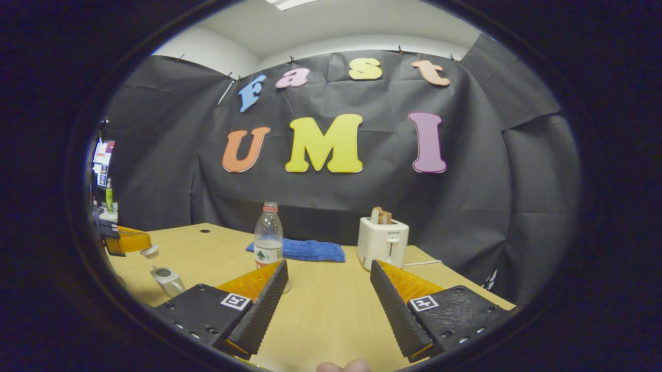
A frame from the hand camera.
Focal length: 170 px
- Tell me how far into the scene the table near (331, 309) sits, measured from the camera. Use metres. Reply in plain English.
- I'd say 0.263 m.
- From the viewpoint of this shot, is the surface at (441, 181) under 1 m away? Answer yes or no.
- yes
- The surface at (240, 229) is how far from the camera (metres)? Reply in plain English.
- Roughly 0.843 m from the viewpoint.
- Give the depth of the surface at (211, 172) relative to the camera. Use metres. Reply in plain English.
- Roughly 0.879 m.
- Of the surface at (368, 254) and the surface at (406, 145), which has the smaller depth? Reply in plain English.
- Looks like the surface at (368, 254).
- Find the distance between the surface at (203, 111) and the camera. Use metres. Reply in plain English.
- Depth: 0.789 m.
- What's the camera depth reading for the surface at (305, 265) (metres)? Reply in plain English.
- It's roughly 0.487 m from the lens.
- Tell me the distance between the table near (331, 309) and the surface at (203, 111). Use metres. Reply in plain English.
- approx 1.429 m
